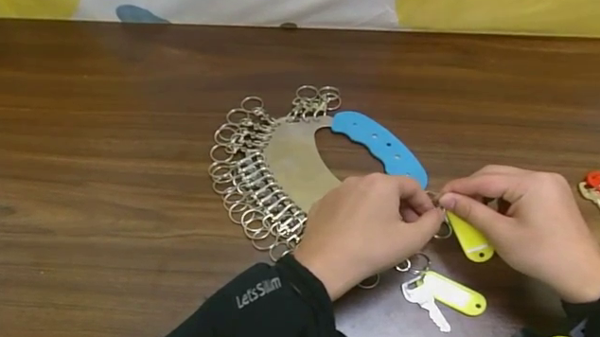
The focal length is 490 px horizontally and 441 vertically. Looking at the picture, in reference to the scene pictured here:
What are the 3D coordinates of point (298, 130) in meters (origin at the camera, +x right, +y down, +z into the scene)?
(-0.002, -0.040, 0.489)

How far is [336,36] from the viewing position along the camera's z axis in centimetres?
58.4

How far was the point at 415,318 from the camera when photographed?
0.375 metres

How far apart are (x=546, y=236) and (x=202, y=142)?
0.314 metres

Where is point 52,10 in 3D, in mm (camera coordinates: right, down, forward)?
(-280, -196, 579)

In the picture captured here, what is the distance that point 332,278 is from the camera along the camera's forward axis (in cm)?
30.8

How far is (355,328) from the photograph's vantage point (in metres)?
0.369

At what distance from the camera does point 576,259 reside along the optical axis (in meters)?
0.311

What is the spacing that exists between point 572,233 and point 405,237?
106mm

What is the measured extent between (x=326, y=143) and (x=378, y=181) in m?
0.146

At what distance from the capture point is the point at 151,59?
22.14 inches

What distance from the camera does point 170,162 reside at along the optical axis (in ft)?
1.529

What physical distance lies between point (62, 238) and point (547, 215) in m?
0.384

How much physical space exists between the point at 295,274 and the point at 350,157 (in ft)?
0.628

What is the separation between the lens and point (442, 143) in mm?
482

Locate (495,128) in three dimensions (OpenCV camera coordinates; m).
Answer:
(0.194, -0.043, 0.495)

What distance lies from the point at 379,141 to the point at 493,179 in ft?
0.479

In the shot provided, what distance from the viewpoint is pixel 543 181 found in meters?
0.329
